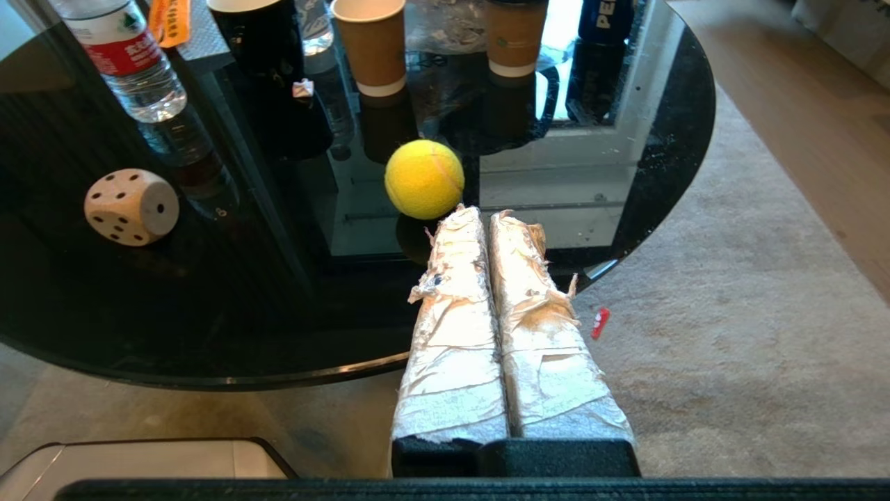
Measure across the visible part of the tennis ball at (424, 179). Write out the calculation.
Physical size: about 6.7 cm
Endpoints: (396, 208), (453, 151)
Size in the image = sqrt((453 - 396)^2 + (208 - 151)^2) = 81 px
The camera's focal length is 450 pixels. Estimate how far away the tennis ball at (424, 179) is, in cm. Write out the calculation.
Depth = focal length * physical size / size in the image = 450 * 6.7 / 81 = 37.2 cm
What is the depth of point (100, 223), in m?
0.37
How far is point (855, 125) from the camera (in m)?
1.13
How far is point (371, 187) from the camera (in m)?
0.43
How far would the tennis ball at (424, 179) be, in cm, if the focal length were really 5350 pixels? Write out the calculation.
Depth = focal length * physical size / size in the image = 5350 * 6.7 / 81 = 442.5 cm
